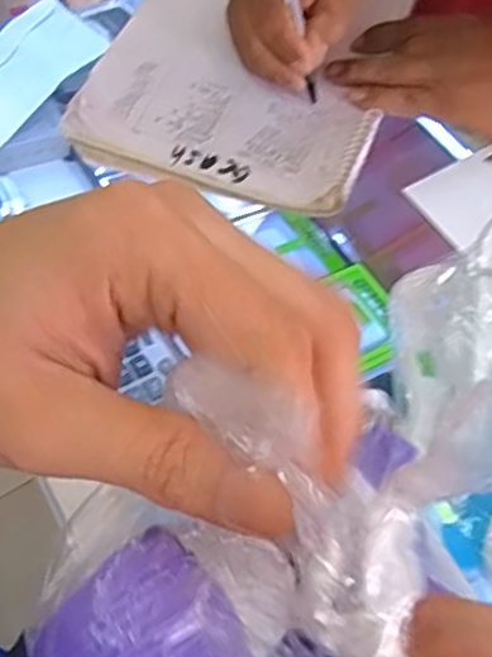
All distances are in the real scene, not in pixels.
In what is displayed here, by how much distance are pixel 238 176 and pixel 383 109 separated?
12.1cm

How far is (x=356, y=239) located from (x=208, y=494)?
0.728 m

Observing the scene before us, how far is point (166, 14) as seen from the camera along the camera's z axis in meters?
0.567

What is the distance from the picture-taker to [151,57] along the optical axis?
0.542 meters

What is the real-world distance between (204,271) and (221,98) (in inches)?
16.02

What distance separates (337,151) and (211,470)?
0.396 m

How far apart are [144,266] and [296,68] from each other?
0.392 m

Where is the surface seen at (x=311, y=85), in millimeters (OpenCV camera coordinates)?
(45, -174, 530)

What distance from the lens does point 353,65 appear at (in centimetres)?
54.2

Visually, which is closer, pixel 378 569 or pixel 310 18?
pixel 378 569

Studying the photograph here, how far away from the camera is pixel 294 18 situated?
0.492 meters

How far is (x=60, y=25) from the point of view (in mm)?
846

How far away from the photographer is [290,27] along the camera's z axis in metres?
0.487

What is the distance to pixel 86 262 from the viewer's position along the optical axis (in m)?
0.156

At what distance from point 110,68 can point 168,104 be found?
2.14 inches

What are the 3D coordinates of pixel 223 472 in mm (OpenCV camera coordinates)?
(-6, 30, 159)

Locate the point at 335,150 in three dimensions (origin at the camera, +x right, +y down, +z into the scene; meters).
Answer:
(0.060, -0.124, 0.518)

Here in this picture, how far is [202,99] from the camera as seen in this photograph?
1.738ft

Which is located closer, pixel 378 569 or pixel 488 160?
pixel 378 569

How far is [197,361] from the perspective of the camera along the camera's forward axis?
155mm
